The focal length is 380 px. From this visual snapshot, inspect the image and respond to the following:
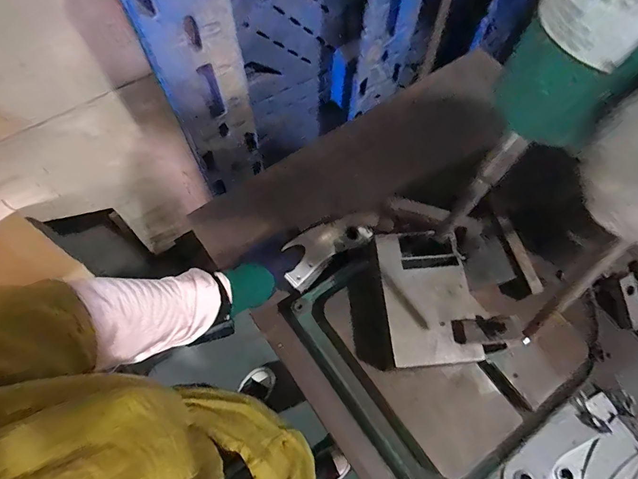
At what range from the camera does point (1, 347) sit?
24.4 centimetres

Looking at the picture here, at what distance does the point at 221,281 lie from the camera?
0.491m

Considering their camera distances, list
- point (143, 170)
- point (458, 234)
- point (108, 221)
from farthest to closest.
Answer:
point (108, 221) → point (143, 170) → point (458, 234)

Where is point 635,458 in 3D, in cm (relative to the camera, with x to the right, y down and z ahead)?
(47.7, 33.0, 55.0)

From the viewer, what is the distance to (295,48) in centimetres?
89.6

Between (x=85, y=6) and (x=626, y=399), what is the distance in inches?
42.33

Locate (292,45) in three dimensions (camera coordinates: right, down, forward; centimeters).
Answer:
(-6.1, -45.0, 88.4)

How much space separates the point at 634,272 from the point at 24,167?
1187 millimetres

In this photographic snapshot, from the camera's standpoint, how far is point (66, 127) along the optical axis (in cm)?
79.0

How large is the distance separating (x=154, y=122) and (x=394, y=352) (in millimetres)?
794

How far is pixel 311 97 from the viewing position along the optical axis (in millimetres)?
1063

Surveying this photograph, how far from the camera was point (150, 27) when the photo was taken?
574 mm

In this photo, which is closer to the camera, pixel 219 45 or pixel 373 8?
pixel 219 45

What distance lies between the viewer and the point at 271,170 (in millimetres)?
745

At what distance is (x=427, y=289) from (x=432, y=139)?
0.383 meters

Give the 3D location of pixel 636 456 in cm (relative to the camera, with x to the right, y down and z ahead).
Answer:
(47.8, 32.7, 55.1)

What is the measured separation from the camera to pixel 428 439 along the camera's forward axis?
1.694 ft

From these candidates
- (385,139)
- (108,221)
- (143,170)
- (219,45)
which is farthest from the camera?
(108,221)

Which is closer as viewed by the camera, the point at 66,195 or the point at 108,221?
the point at 66,195

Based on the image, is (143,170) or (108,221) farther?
(108,221)

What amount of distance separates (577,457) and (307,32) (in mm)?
954

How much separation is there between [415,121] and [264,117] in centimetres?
45.6

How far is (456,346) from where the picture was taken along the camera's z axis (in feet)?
1.554
